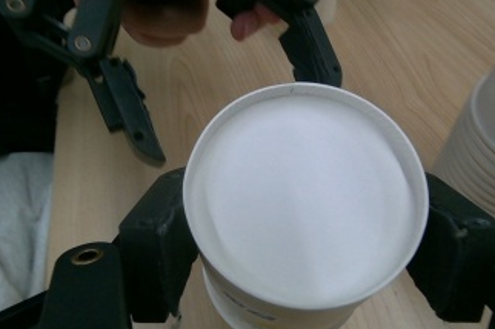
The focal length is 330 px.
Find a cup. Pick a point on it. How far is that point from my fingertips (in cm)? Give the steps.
Where the fingertips would meet: at (292, 197), depth ≈ 11.2 cm
Cup: at (306, 211), depth ≈ 7.8 cm
Ahead = object depth − fingertip depth = 7.8 − 11.2 = -3.4 cm
Right of the fingertips ≈ 0.1 cm
Down from the fingertips ≈ 0.1 cm
Distance = √(ahead² + right² + down²) = √((-3.4)² + 0.1² + 0.1²) = 3.4 cm
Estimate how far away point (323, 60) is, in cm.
14.7
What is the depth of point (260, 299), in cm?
6.8
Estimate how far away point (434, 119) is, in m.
0.268
